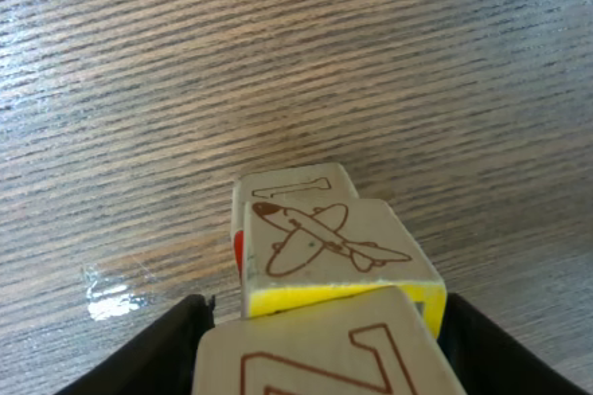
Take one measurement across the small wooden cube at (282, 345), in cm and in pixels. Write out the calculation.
True size ~ 3.6 cm
Opposite edges: (199, 345), (436, 345)
Size in pixels = 436 - 199 = 237 px
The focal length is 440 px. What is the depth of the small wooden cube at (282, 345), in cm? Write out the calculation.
Distance = focal length * true size / size in pixels = 440 * 3.6 / 237 = 6.7 cm
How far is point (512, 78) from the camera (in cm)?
12.3
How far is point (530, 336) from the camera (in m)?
0.158
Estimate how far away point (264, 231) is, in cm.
8.7
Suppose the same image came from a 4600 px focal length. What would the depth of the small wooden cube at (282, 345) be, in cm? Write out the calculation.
Distance = focal length * true size / size in pixels = 4600 * 3.6 / 237 = 69.9 cm
